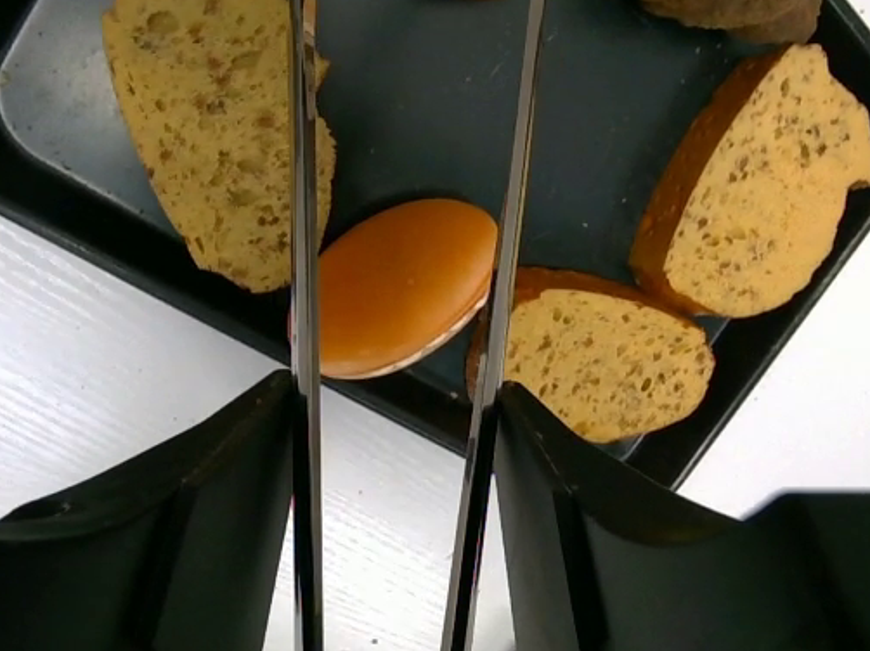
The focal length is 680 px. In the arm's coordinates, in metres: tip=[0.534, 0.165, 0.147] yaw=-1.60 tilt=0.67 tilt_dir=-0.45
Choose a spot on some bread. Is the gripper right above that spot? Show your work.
Bread: at (739, 224)
Where the gripper would land: (319, 287)
Offset right in the picture ≈ 0.180 m
Offset up in the picture ≈ 0.015 m
Picture right, in the arm's axes = (cos(yaw), sin(yaw)) = (cos(-1.60), sin(-1.60)) = (-0.029, -1.000)
Picture up, in the arm's axes = (-sin(yaw), cos(yaw)) = (1.000, -0.029)
Move = offset right · picture right + offset up · picture up = 0.180 · (-0.029, -1.000) + 0.015 · (1.000, -0.029) = (0.010, -0.180) m
New position = tip + move = (0.534, 0.165) + (0.010, -0.180) = (0.544, -0.015) m
Distance to move = √(0.010² + (-0.180)²) = 0.180 m
Lined up (within 0.02 m)? 0.180 ≥ 0.02, so no
